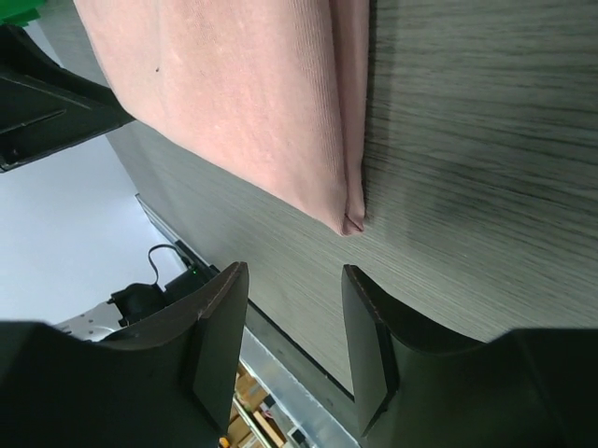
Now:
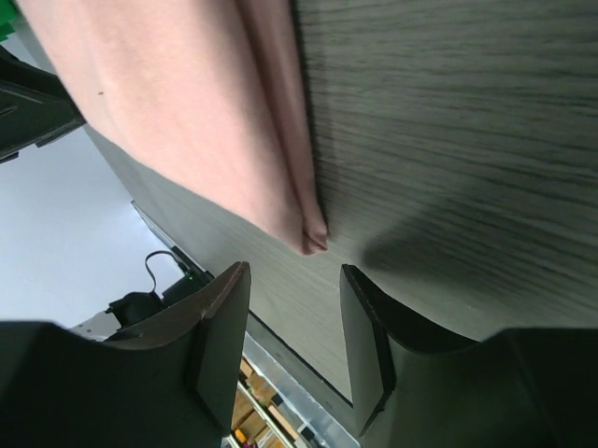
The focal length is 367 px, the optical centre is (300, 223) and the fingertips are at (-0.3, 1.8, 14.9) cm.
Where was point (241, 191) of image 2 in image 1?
[289, 169]
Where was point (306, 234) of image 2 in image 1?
[346, 215]
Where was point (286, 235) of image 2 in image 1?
[330, 213]
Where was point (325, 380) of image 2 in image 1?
[330, 375]
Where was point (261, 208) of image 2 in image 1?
[308, 185]
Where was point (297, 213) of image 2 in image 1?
[344, 191]
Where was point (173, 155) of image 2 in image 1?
[222, 133]
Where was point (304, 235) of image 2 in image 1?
[345, 215]
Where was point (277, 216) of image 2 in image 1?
[324, 192]
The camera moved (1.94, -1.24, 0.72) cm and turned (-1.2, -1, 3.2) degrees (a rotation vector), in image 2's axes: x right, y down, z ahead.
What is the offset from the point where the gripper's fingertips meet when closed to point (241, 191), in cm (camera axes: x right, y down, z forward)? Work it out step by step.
Match in image 1: (289, 169)
Lens distortion: small
Without the rotation = (289, 169) rotated by (1.2, 1, -3.2) degrees = (292, 162)
Parallax in x = 292 - 241 = 51 px
Pixels from centre = 292 - 300 = -8 px
Depth = (focal length * move right - pixels from centre * move ahead) / parallax = (367 * 1.94 - (-8) * 0.72) / 51 = (711.98 - (-5.76)) / 51 = 717.74 / 51 = 14.1 cm
Right of the camera = (x - centre x) * depth / focal length = (241 - 300) * 14.1 / 367 = -2.3 cm
Down from the camera = (y - centre y) * depth / focal length = (191 - 223) * 14.1 / 367 = -1.2 cm
Offset = (right, down, depth) - fingertips = (-2.3, -1.2, 14.1) - (-0.3, 1.8, 14.9) = (-2.0, -3.0, -0.8) cm
Between the fingers? no
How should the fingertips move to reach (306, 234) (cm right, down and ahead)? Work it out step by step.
Match in image 1: (346, 215)
Lens distortion: small
Without the rotation = (346, 215) rotated by (1.2, 1, -3.2) degrees = (352, 205)
Parallax in x = 352 - 306 = 46 px
Pixels from centre = 352 - 300 = 52 px
Depth = (focal length * move right - pixels from centre * move ahead) / parallax = (367 * 1.94 - 52 * 0.72) / 46 = (711.98 - 37.44) / 46 = 674.54 / 46 = 14.7 cm
Right of the camera = (x - centre x) * depth / focal length = (306 - 300) * 14.7 / 367 = 0.2 cm
Down from the camera = (y - centre y) * depth / focal length = (234 - 223) * 14.7 / 367 = 0.4 cm
Offset = (right, down, depth) - fingertips = (0.2, 0.4, 14.7) - (-0.3, 1.8, 14.9) = (0.5, -1.4, -0.2) cm
Between the fingers? maybe
